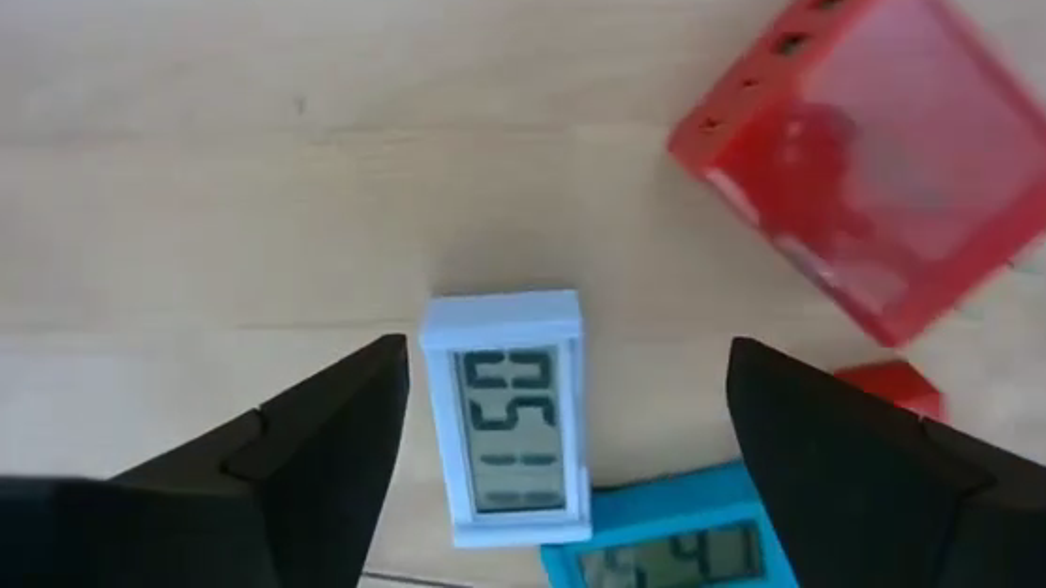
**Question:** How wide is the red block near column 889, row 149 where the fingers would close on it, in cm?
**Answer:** That'd be about 5.9 cm.

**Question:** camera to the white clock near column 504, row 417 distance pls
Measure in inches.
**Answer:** Its depth is about 5.3 in.

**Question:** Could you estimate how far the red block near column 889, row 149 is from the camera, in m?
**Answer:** It's 0.101 m away.

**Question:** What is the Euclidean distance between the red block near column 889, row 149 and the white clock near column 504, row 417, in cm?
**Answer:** Straight line: 9.1 cm.

